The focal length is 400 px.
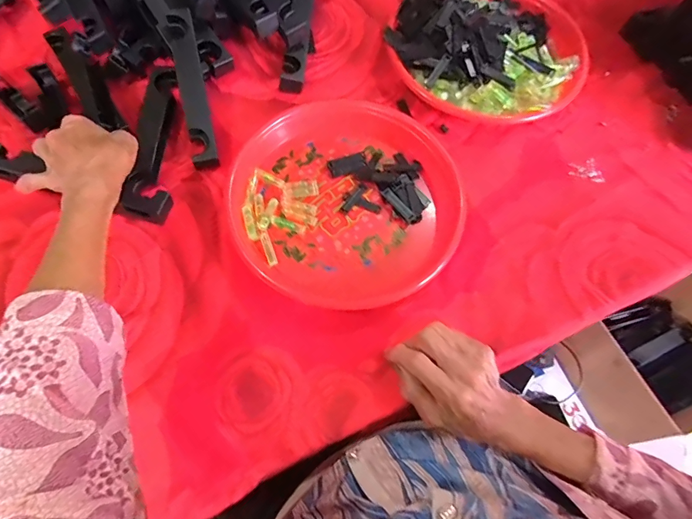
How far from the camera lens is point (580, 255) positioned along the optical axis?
0.468 m

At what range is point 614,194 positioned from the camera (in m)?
0.496

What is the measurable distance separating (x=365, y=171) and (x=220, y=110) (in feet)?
0.668

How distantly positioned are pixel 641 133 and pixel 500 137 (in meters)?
0.183

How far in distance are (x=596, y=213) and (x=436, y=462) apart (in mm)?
334

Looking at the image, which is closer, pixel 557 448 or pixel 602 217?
pixel 557 448

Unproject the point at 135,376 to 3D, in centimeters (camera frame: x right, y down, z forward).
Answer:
(-20.7, 11.5, 37.8)

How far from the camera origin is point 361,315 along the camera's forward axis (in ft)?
1.351

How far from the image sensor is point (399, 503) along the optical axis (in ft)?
1.092

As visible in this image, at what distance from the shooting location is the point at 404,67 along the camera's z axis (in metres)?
0.505

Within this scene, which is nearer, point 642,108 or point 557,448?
point 557,448

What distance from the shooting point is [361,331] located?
40.7 cm

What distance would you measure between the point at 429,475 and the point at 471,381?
0.285ft

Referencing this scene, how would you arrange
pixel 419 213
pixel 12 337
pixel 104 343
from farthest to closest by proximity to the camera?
1. pixel 419 213
2. pixel 104 343
3. pixel 12 337

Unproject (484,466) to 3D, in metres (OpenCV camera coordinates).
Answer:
(0.120, 0.181, 0.362)

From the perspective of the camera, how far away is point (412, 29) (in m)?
0.516

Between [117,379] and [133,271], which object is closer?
[117,379]

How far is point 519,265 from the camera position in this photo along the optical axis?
1.482 feet

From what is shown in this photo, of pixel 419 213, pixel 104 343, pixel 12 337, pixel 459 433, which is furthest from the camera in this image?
pixel 419 213

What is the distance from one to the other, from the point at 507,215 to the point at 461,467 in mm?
274

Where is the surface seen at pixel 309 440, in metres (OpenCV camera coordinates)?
(-0.035, 0.167, 0.370)

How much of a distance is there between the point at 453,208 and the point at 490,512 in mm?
277

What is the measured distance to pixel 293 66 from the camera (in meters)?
0.515
